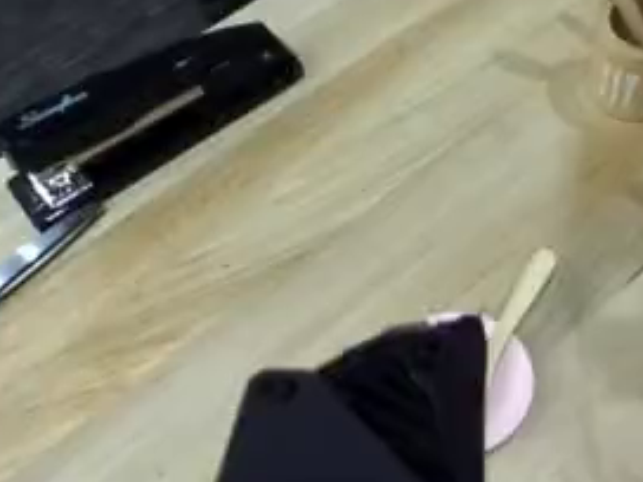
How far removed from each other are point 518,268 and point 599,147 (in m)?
0.098

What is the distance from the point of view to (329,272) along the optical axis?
49.6cm

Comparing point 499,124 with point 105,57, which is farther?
point 105,57

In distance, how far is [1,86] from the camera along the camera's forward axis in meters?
1.793

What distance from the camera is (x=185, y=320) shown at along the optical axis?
49.6cm

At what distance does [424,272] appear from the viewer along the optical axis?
487 millimetres

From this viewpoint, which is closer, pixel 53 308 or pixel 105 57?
pixel 53 308

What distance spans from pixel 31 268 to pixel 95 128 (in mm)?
87

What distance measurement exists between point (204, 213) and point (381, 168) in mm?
107

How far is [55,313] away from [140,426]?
0.284 feet

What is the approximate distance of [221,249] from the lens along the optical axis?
515 millimetres

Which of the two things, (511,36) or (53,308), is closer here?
(53,308)

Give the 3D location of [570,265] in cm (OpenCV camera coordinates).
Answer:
(14.2, 1.4, 47.5)

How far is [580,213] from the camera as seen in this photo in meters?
0.490

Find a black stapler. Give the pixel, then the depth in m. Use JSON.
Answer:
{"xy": [145, 116], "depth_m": 0.527}

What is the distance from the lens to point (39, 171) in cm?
51.1

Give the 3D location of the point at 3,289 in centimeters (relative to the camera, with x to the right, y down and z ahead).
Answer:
(-17.1, 2.8, 51.7)

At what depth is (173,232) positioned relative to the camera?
1.724ft
